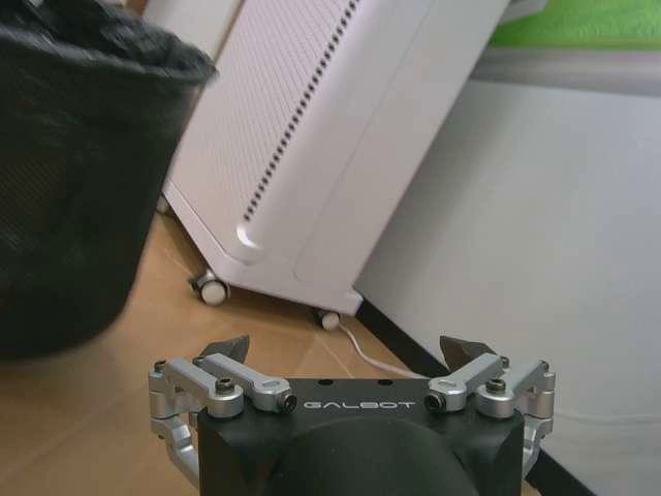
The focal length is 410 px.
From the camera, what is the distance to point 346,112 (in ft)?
2.204

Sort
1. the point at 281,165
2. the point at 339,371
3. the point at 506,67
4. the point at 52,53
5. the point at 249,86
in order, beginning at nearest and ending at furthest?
the point at 52,53 < the point at 281,165 < the point at 339,371 < the point at 249,86 < the point at 506,67

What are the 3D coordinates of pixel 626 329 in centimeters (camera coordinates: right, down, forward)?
(48.7, 12.4, 64.8)

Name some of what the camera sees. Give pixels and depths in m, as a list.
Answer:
- bin [72,186]: 0.278 m

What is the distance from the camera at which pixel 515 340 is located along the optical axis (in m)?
0.772

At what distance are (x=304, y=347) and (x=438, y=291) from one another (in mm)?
358

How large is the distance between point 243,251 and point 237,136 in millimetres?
258

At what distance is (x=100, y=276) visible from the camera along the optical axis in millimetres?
344

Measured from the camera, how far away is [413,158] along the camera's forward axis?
79.6 centimetres

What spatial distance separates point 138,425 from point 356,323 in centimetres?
70.0

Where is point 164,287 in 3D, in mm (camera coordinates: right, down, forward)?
(-276, 61, 694)

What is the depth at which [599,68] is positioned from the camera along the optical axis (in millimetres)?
796

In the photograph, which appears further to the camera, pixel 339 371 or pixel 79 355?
pixel 339 371

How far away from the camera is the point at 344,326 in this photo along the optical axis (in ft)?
3.230

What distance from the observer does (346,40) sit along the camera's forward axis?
0.630 meters

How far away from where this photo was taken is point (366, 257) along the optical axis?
0.842 m

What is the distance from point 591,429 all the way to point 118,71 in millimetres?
790

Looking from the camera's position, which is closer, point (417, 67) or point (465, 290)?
point (417, 67)
